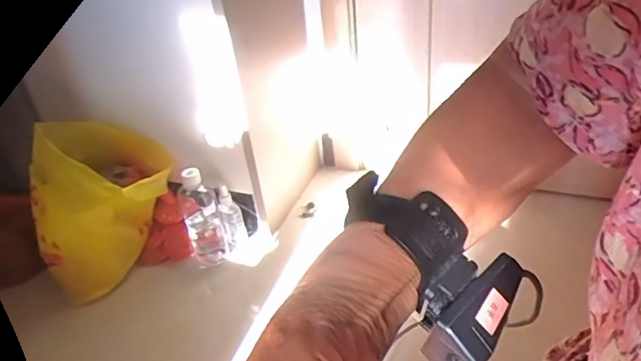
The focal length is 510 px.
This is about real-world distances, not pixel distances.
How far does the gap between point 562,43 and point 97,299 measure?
926 mm

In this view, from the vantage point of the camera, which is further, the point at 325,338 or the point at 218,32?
the point at 218,32

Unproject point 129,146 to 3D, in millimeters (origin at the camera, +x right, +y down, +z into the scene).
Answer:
(-392, -70, 1038)

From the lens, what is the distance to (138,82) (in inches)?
42.82

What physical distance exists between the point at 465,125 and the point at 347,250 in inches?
4.02

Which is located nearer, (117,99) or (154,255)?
(154,255)

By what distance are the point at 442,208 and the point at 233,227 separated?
79.0 cm

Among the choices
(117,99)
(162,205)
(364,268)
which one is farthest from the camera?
(117,99)

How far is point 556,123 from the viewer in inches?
9.88

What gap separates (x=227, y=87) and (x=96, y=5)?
45.8cm

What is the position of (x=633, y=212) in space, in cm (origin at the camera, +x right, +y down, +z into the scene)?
(11.7, 1.2, 18.9)

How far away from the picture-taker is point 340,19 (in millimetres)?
986

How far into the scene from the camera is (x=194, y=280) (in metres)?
0.964

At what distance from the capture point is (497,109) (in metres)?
0.283

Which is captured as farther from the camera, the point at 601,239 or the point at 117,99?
the point at 117,99

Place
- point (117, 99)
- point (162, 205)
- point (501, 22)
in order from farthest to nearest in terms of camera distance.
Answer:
point (117, 99) > point (162, 205) > point (501, 22)

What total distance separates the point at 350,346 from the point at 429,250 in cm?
6.4

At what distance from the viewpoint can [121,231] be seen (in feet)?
3.085

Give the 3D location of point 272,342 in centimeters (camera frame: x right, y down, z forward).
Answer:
(-1.9, 6.6, 20.5)

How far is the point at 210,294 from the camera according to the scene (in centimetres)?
95.0

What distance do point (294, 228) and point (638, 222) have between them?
877 millimetres

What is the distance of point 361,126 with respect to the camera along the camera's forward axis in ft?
3.891

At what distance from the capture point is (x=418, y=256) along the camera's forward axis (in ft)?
0.819
